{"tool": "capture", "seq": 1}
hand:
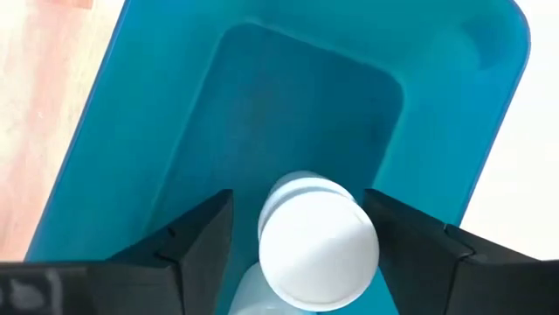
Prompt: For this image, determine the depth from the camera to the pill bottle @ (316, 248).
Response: Along the camera's viewing axis, the pill bottle @ (316, 248) is 0.084 m out.

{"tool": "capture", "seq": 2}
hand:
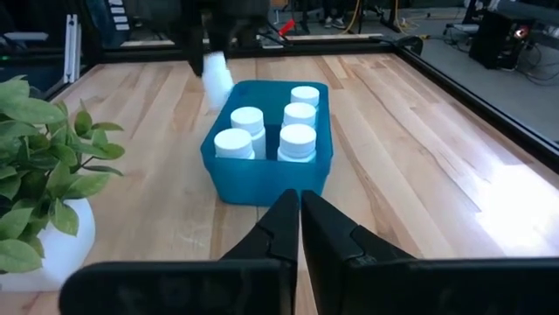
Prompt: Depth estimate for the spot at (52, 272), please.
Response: The photo places the spot at (52, 272) at a depth of 0.212 m.

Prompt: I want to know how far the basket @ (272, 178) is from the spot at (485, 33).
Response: A straight line from the basket @ (272, 178) to the spot at (485, 33) would be 3.759 m long.

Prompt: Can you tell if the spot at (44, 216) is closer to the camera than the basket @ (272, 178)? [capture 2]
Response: Yes.

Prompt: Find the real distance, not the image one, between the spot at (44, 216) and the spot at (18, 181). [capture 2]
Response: Between the spot at (44, 216) and the spot at (18, 181), the distance is 0.029 m.

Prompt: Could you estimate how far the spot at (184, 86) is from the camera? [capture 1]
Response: The spot at (184, 86) appears at a camera distance of 0.150 m.

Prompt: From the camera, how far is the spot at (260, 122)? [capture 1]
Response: From where the picture was taken, the spot at (260, 122) is about 0.158 m away.

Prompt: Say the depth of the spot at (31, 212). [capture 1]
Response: The depth of the spot at (31, 212) is 0.165 m.

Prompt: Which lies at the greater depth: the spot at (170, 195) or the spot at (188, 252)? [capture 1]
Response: Of the spot at (170, 195) and the spot at (188, 252), the camera is farther from the spot at (170, 195).

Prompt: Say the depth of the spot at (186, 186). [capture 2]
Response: The range from the camera to the spot at (186, 186) is 0.327 m.

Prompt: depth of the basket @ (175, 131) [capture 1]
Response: The basket @ (175, 131) sits 0.158 m from the camera.

